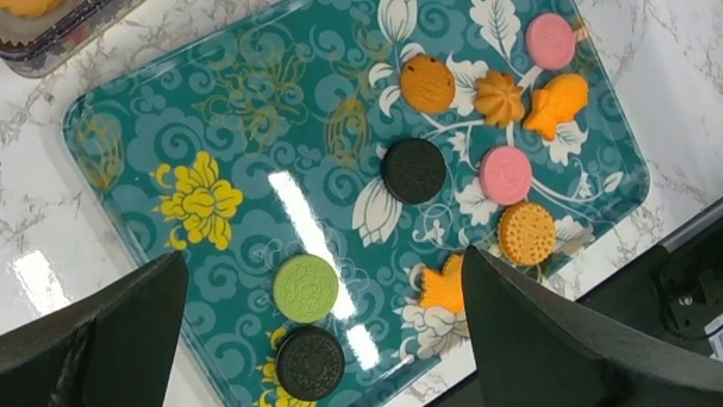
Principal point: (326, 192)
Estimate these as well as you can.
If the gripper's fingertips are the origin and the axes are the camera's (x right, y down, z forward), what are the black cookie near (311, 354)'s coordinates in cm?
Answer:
-0.8, 8.5, 20.2
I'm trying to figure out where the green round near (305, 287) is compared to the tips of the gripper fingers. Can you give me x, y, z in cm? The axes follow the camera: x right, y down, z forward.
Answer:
-1.2, 4.3, 20.6
